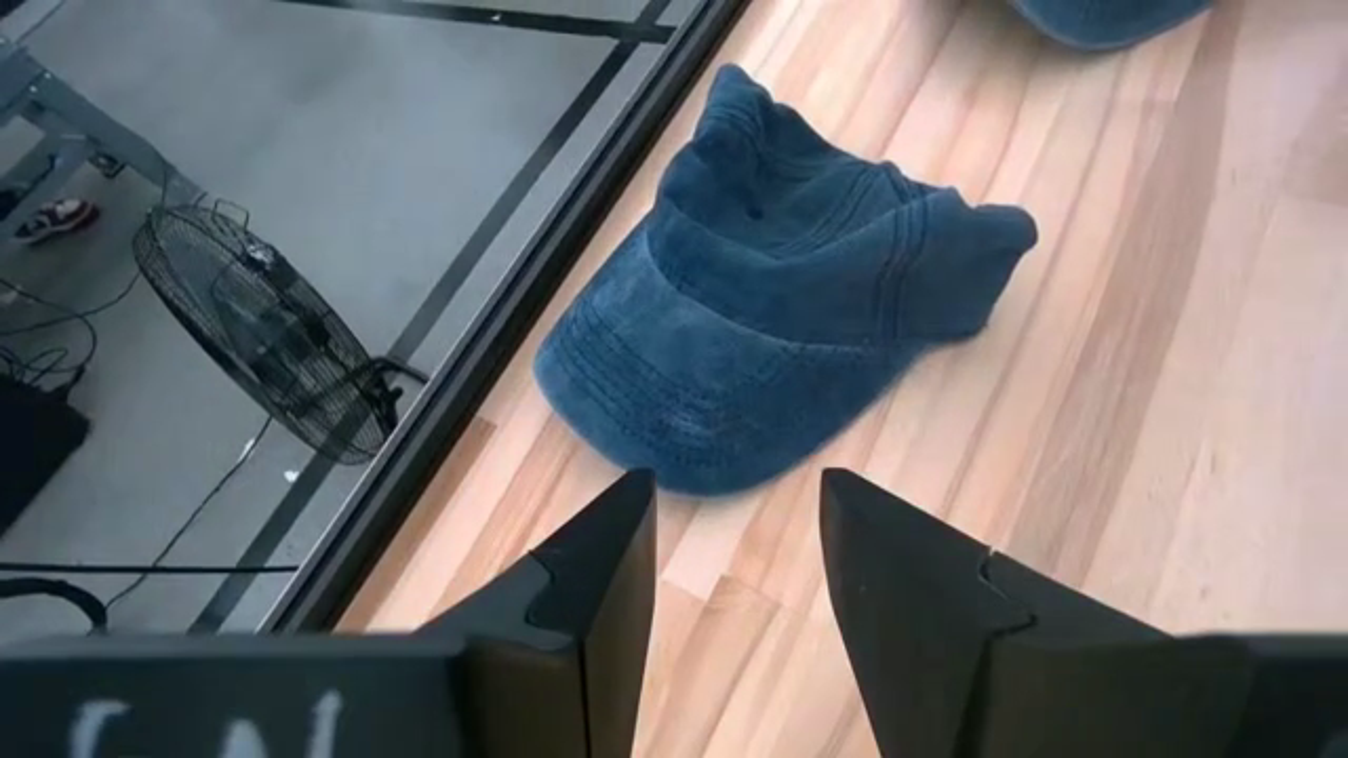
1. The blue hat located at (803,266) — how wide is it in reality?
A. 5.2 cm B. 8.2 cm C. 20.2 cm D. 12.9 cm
D.
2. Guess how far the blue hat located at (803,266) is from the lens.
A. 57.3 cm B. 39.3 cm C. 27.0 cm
C.
